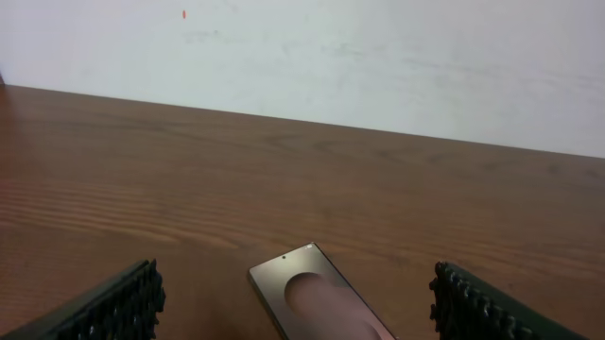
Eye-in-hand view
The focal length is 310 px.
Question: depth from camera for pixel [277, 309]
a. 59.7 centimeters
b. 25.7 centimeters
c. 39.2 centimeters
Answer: b

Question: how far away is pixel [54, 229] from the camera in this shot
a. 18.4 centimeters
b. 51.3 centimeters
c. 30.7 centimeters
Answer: c

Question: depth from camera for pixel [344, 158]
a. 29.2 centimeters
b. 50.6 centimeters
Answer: b

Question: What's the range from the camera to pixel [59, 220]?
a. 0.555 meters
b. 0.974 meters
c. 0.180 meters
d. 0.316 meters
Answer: d

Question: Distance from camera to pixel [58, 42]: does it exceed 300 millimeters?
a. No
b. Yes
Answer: b

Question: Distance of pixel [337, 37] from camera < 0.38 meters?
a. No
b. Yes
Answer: a

